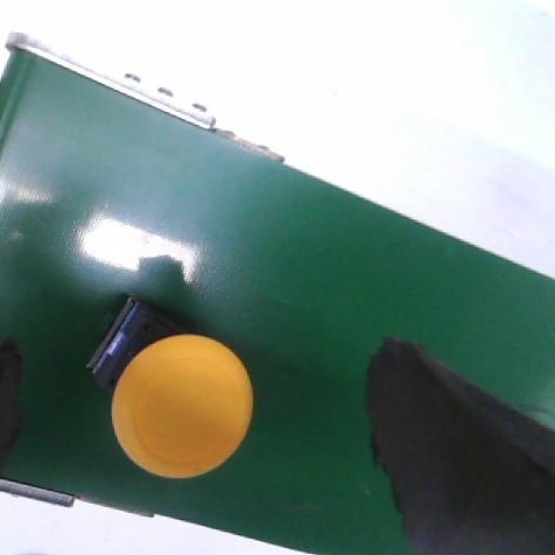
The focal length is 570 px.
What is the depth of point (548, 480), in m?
0.060
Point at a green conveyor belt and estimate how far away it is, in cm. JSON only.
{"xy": [314, 275], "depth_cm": 24.0}
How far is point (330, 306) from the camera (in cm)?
24.3
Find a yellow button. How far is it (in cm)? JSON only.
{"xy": [182, 405], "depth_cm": 16.3}
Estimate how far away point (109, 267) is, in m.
0.221
